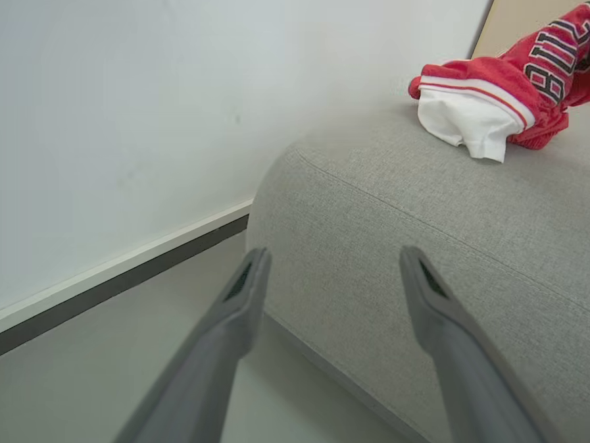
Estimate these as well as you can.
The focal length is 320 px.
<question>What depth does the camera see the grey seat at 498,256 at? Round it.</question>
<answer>about 25 cm</answer>
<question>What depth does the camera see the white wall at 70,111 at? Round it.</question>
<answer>about 40 cm</answer>
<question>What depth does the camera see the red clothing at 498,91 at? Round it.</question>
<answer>about 33 cm</answer>
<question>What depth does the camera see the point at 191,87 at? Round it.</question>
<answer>about 50 cm</answer>
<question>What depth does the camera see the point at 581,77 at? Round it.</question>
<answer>about 32 cm</answer>
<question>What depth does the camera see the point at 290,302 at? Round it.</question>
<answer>about 39 cm</answer>
